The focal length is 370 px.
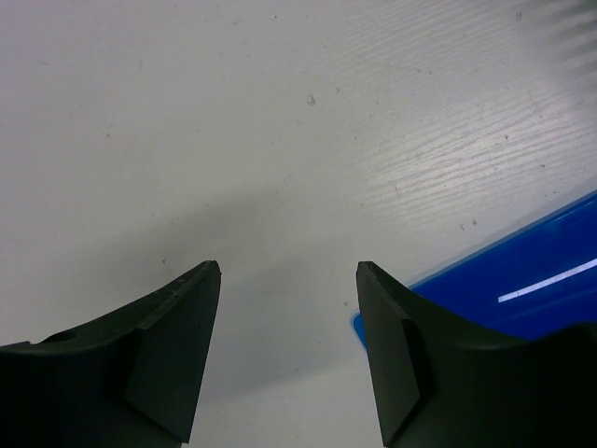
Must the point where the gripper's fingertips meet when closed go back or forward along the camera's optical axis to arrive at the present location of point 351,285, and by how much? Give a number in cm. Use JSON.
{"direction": "forward", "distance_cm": 8.2}

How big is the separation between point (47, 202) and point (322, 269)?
7.55 inches

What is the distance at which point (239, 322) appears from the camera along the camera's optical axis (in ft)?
0.786

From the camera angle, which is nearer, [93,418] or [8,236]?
[93,418]

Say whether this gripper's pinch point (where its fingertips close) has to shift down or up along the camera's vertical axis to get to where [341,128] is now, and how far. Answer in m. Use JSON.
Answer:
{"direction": "up", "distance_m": 0.078}

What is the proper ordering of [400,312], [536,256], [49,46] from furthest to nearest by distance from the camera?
[49,46], [536,256], [400,312]

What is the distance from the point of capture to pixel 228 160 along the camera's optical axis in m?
0.232

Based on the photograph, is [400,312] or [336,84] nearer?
[400,312]

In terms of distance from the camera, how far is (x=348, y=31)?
220 millimetres

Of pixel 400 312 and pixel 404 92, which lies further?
pixel 404 92

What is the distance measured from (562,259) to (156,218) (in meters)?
0.254

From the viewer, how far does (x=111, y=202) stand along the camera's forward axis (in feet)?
0.792

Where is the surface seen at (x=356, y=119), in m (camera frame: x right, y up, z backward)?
(0.034, 0.067, -0.223)

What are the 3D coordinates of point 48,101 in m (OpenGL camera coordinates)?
(-0.168, 0.085, -0.240)

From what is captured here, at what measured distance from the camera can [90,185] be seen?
0.793 ft

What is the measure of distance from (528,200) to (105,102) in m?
0.273

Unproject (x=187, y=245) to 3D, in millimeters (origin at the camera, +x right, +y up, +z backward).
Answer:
(-74, -10, -239)

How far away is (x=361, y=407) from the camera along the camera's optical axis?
9.31 inches

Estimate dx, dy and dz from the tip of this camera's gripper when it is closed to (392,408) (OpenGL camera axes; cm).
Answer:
(3.0, -3.2, 5.3)

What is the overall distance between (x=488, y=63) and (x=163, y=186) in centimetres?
21.4

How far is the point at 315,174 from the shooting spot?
0.228 meters

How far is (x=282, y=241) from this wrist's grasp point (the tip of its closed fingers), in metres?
0.084

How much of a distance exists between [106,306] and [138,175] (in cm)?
9.3

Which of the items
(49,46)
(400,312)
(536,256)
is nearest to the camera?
(400,312)

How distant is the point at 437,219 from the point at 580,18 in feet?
0.458

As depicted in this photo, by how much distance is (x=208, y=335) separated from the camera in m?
0.135

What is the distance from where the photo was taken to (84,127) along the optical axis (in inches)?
9.42
